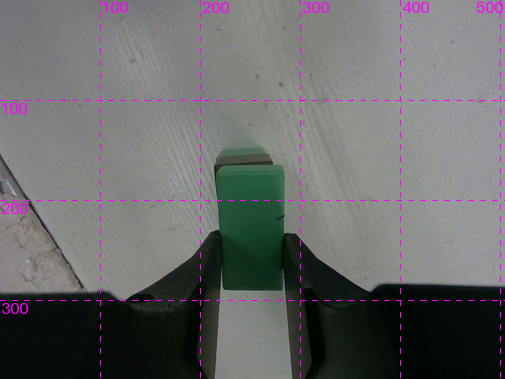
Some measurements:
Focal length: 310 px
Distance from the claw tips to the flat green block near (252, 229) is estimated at 0.4 inches.
